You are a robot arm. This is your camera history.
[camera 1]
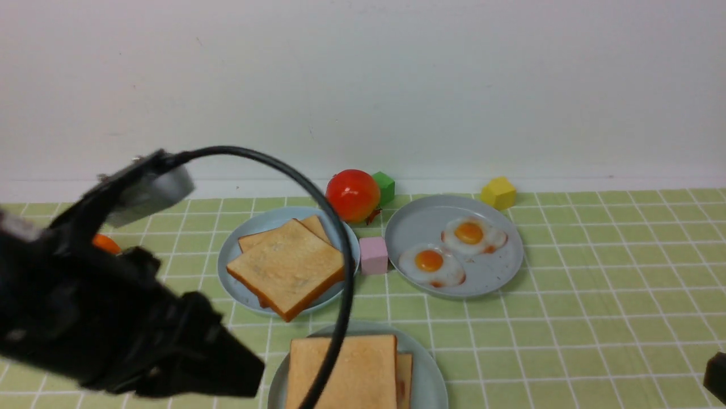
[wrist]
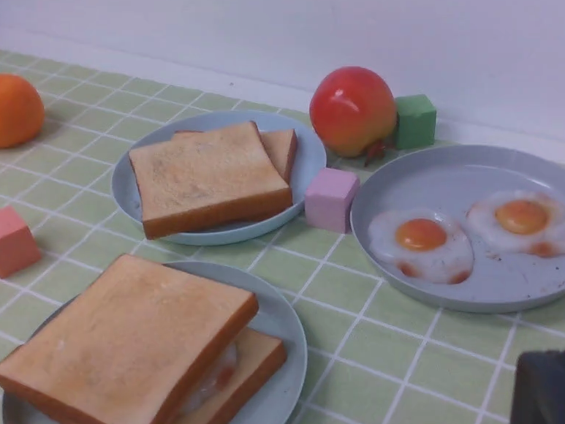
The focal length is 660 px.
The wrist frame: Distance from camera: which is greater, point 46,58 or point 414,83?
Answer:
Point 46,58
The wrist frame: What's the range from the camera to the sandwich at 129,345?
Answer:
Approx. 0.394 metres
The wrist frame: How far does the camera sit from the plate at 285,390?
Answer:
Approx. 0.406 metres
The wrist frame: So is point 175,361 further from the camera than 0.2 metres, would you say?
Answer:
Yes
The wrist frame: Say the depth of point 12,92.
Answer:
Approx. 0.651 metres
